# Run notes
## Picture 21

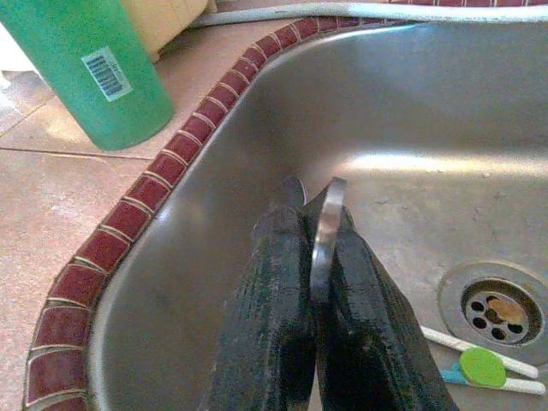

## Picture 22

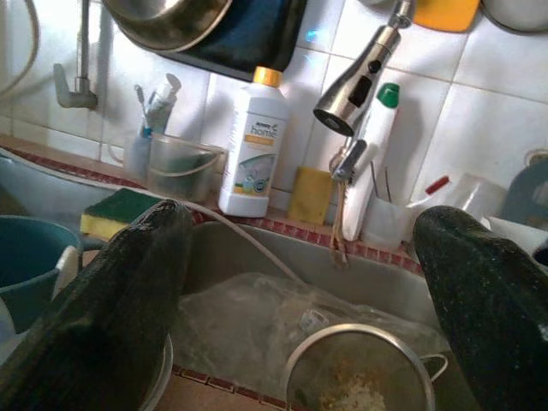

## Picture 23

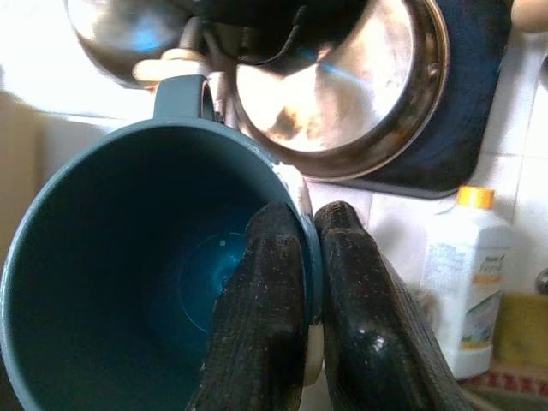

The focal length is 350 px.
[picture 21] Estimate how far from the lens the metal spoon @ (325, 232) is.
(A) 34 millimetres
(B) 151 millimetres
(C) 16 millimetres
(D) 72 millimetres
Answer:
(D)
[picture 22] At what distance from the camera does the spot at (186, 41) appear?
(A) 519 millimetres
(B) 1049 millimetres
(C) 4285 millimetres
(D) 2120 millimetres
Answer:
(A)
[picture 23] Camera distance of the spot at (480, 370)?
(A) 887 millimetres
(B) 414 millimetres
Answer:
(B)
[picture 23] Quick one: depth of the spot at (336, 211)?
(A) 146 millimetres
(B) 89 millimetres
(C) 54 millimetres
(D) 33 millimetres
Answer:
(B)
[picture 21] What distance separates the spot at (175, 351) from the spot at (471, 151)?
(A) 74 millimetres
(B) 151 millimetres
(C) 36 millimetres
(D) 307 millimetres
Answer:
(D)
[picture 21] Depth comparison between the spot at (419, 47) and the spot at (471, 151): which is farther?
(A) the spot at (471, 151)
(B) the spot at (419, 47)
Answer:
(A)
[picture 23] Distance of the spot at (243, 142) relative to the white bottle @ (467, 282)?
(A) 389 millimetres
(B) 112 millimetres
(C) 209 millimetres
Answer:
(A)
